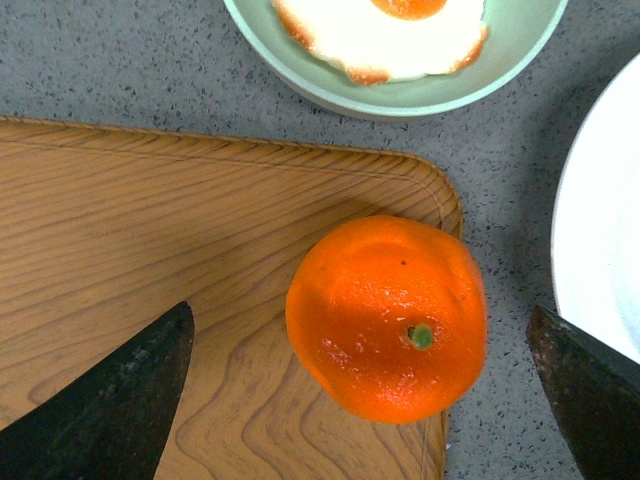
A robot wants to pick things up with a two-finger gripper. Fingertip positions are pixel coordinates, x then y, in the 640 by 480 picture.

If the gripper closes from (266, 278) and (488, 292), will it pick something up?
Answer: Yes

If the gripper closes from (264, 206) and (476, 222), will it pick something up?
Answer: No

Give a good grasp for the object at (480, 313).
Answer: [[315, 413], [436, 203]]

